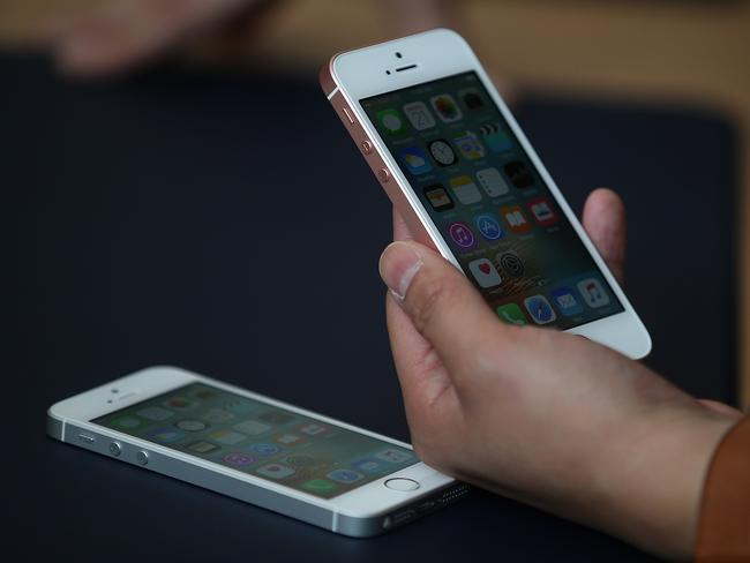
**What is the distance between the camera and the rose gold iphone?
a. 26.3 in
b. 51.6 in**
a

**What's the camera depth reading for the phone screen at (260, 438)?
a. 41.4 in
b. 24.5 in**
b

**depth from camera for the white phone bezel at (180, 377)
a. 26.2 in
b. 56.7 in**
a

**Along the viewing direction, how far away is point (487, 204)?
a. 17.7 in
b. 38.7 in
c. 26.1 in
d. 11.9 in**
c

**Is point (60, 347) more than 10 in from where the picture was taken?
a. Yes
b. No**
a

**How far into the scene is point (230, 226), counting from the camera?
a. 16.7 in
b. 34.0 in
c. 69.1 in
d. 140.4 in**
b

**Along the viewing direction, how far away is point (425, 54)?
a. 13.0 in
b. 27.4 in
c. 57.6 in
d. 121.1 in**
b

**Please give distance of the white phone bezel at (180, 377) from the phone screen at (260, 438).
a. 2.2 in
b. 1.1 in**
a

